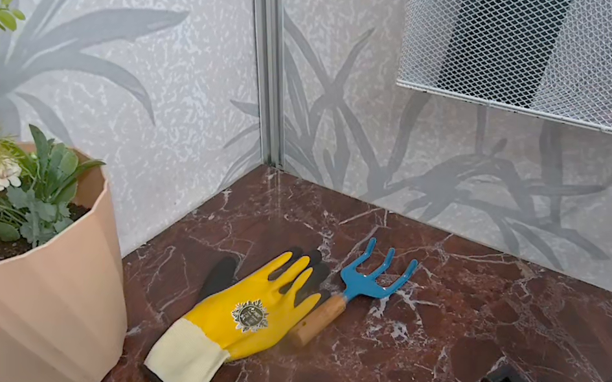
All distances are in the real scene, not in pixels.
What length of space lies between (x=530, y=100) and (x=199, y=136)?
1.540ft

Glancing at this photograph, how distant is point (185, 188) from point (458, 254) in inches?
16.88

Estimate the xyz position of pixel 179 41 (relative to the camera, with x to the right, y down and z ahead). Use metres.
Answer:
(-0.176, -0.187, 0.644)

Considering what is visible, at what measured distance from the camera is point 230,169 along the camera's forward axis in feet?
2.565

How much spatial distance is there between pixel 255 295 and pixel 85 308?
0.191 metres

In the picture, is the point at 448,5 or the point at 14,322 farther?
the point at 448,5

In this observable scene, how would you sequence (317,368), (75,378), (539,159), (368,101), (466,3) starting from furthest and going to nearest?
(368,101), (539,159), (466,3), (317,368), (75,378)

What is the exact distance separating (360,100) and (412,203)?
187 millimetres

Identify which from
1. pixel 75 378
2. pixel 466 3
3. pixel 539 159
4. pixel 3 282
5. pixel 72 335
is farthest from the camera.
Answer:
pixel 539 159

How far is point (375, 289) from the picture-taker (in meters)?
0.540

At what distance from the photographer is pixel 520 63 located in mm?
504

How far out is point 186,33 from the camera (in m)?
0.655

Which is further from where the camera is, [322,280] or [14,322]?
[322,280]

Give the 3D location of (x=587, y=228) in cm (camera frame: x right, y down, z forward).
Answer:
(40.6, 5.4, 62.7)

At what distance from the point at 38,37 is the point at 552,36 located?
21.09 inches

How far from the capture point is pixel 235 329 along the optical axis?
0.471 metres

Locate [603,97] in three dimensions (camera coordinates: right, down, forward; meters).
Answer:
(0.309, -0.087, 0.472)

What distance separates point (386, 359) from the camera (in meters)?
0.461

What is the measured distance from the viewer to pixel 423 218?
0.764 m

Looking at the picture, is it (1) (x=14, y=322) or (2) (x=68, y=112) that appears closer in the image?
(1) (x=14, y=322)

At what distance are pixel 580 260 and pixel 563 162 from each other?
0.488 ft

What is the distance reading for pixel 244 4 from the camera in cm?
73.6

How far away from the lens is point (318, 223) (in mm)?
673
